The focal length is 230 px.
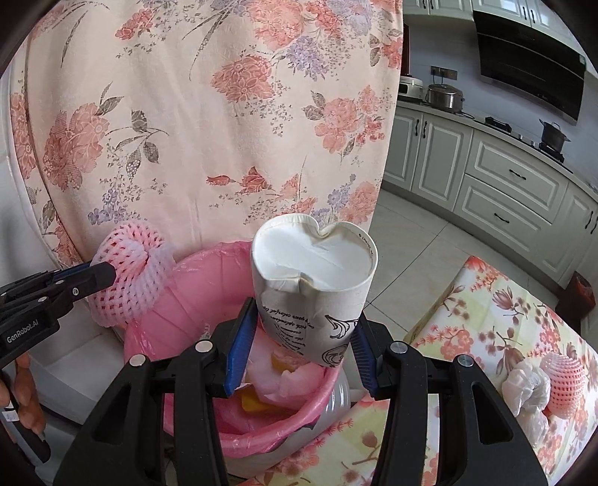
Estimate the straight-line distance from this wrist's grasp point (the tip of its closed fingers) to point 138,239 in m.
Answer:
0.150

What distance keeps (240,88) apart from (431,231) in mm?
1544

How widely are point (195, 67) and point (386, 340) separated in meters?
0.331

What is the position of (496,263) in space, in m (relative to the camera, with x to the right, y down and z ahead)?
(1.331, 0.113, 1.143)

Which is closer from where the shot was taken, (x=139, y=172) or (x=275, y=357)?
(x=139, y=172)

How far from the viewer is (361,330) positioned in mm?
89

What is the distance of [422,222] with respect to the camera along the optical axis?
1.502 metres

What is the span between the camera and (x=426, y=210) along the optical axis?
1618mm

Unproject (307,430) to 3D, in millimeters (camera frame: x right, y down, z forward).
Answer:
(8, 220, 213)

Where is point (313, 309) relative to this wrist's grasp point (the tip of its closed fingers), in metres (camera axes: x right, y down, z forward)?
(0.003, -0.014, -0.048)

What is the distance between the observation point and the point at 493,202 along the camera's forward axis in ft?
3.623

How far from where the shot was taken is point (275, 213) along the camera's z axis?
0.386m

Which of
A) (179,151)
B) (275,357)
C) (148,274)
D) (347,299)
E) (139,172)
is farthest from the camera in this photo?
(275,357)

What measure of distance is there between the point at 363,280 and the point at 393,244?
1.376 metres

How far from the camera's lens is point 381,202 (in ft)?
5.682

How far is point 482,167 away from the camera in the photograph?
1.079 meters

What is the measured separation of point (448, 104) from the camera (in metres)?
1.142

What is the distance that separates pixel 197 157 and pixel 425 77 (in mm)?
2224

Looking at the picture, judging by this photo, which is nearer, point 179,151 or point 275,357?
point 179,151

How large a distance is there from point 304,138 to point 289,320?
33.9cm

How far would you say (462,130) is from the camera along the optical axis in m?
1.079

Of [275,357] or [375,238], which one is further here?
[375,238]

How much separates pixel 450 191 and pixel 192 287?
5.543 ft

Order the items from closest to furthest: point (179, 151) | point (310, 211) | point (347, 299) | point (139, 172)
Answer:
point (347, 299), point (139, 172), point (179, 151), point (310, 211)

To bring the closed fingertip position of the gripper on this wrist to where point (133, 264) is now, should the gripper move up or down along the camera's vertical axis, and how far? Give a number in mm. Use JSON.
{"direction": "up", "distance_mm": 23}

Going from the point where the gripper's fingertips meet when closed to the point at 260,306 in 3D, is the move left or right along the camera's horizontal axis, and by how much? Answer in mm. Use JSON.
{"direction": "left", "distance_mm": 19}

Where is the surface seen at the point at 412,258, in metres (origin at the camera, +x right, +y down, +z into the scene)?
(0.653, 0.067, 1.241)
